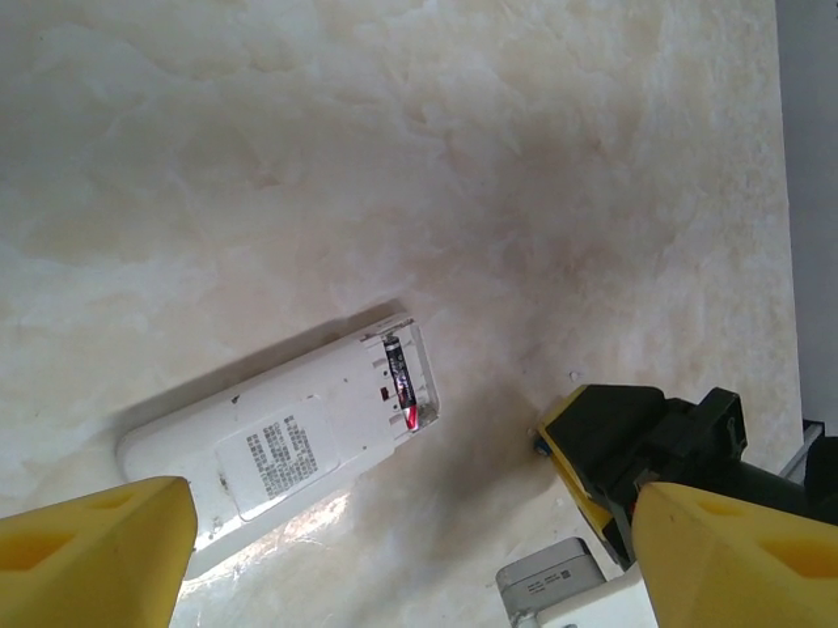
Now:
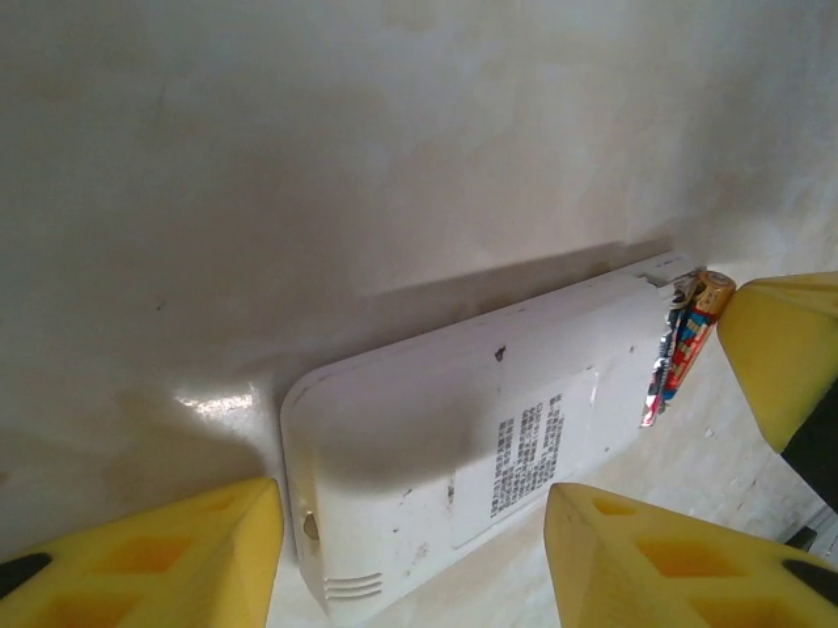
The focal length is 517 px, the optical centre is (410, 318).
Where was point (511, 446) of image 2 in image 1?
[264, 451]
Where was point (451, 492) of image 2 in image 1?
[223, 482]
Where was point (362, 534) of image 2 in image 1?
hidden
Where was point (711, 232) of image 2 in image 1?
[426, 295]
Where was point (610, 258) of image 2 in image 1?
[337, 331]
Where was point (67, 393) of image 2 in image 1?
out of view
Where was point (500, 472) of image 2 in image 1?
[263, 469]
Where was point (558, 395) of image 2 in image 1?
[290, 416]
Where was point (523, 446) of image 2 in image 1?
[275, 451]
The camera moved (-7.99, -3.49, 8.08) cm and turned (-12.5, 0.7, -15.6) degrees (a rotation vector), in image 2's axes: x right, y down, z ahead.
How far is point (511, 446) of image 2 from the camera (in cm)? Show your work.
Match in image 1: (264, 451)
Lens distortion: small
Without the rotation = (264, 451) rotated by (12.5, -0.7, 15.6) degrees = (246, 293)
Parallax in x = 246 - 511 = -265 px
Pixels from centre = 246 - 410 = -164 px
Depth = (focal length · move right - pixels from centre · move ahead) / parallax = (517 · (-7.99) - (-164) · 8.08) / (-265) = (-4130.83 - (-1325.12)) / (-265) = -2805.71 / (-265) = 10.6 cm
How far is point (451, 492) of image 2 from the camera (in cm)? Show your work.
Match in image 1: (223, 482)
Lens distortion: small
Without the rotation = (223, 482) rotated by (12.5, -0.7, 15.6) degrees = (201, 311)
Parallax in x = 201 - 451 = -250 px
Pixels from centre = 201 - 410 = -209 px
Depth = (focal length · move right - pixels from centre · move ahead) / parallax = (517 · (-7.99) - (-209) · 8.08) / (-250) = (-4130.83 - (-1688.72)) / (-250) = -2442.11 / (-250) = 9.8 cm
